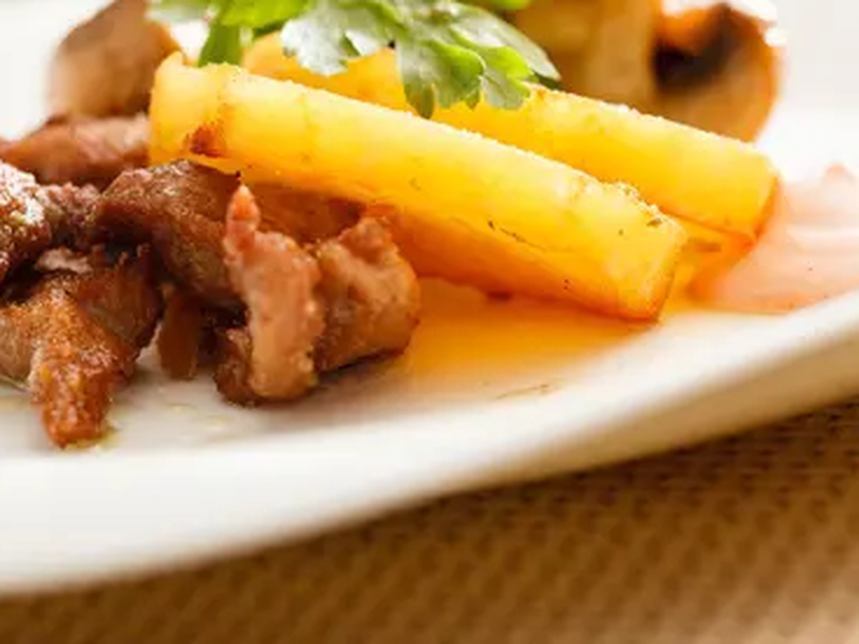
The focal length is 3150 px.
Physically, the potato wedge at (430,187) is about 2.9 inches in length.
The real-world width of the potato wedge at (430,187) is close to 0.7 inches.
